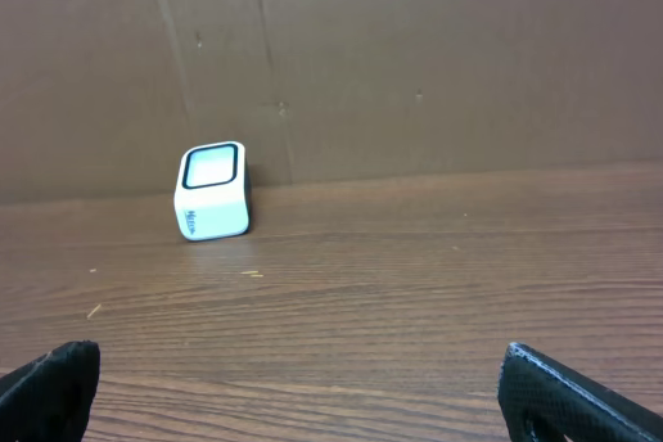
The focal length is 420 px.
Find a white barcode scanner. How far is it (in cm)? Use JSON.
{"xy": [212, 194], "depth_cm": 51.7}
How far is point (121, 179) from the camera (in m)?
0.734
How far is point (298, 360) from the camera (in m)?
0.334
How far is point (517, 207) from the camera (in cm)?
48.8
